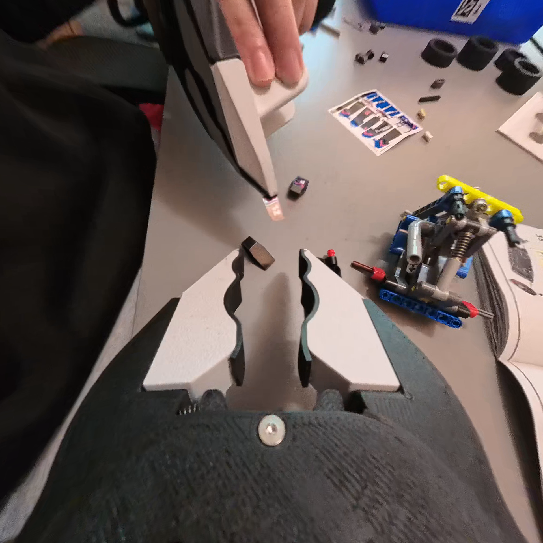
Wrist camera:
> Is the sticker sheet at pixel column 376, row 120 at a shallower depth than the point at column 213, row 190?
No.
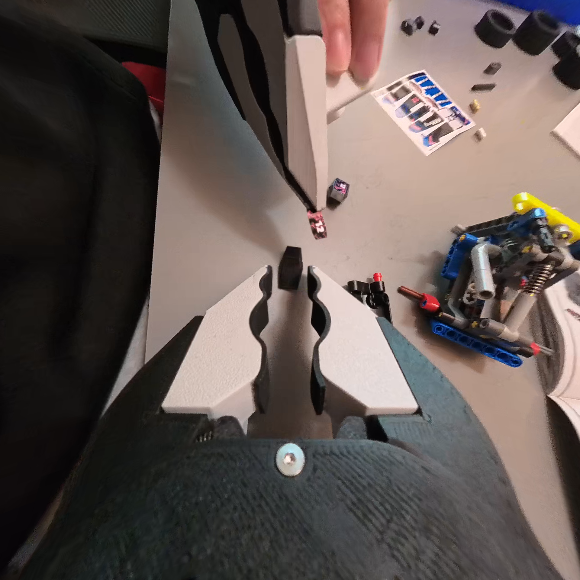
> Is the point at column 327, row 504 at a shallower depth than the grey bench at pixel column 219, row 204?
Yes.
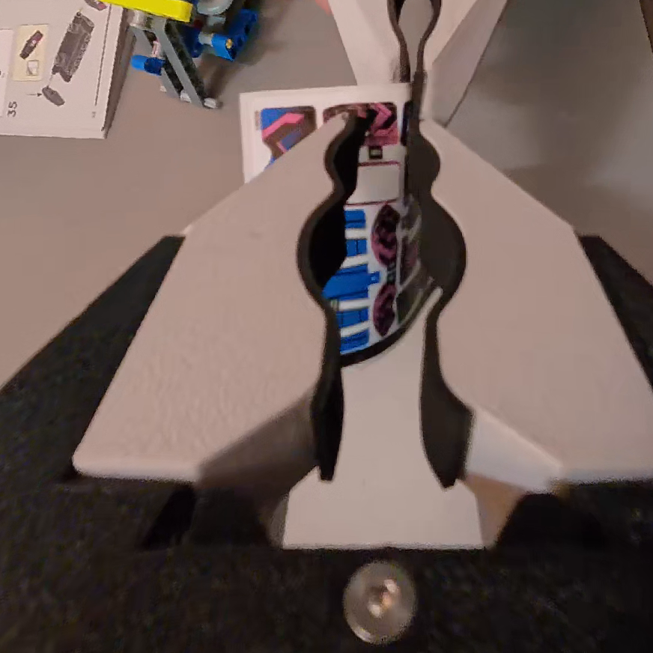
> Is the point at column 310, row 51 at a shallower depth than the grey table at pixel column 18, row 230?
Yes.
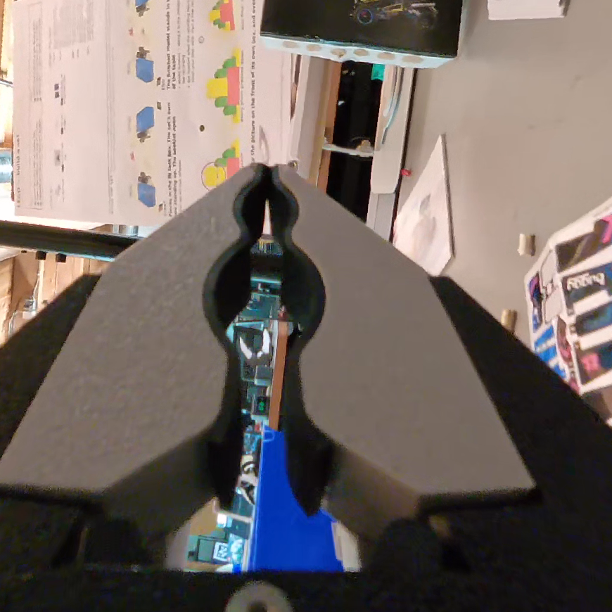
> Is the point at column 417, row 467 at a shallower depth than the sticker sheet at pixel column 608, row 323?
Yes.
